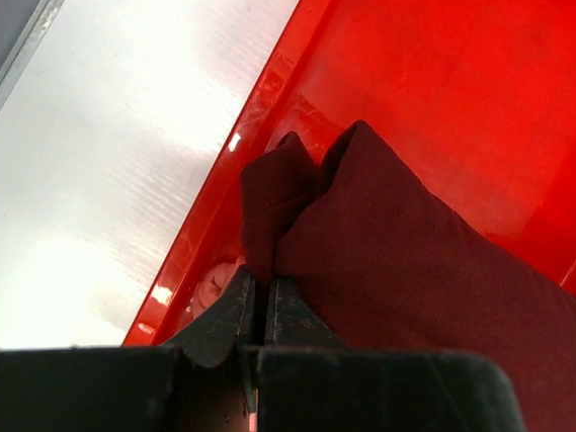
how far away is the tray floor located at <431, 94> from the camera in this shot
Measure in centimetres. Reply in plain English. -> It's 27.1 centimeters away.
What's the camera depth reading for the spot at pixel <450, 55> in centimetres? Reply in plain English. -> 26.8 centimeters, roughly.
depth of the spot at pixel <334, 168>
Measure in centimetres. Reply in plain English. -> Roughly 13.4 centimeters.
